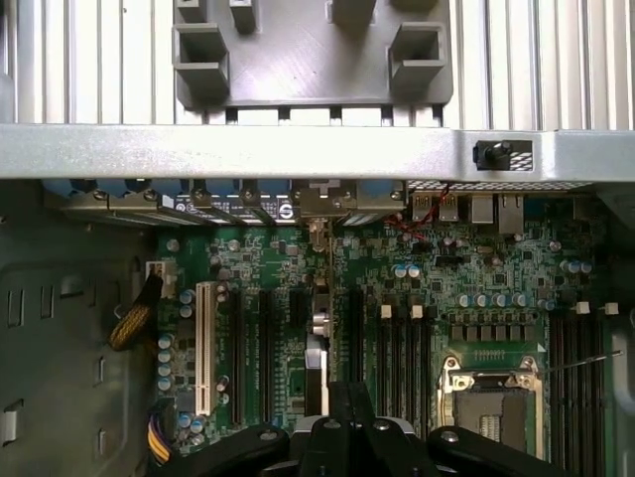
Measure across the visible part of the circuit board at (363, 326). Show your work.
Physical size ≈ 29.8 cm
Edges: (170, 343), (596, 307)
Apparent size = √((596 - 170)² + (343 - 307)²) = 428 px
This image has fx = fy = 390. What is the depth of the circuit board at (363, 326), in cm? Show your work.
Distance from the camera = focal length × physical size / apparent size = 390 × 29.8 / 428 = 27.2 cm
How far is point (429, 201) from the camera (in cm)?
25.9
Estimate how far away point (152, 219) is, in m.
0.208
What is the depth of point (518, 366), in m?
0.274
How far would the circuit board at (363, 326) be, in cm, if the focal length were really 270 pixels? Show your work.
Distance from the camera = focal length × physical size / apparent size = 270 × 29.8 / 428 = 18.8 cm
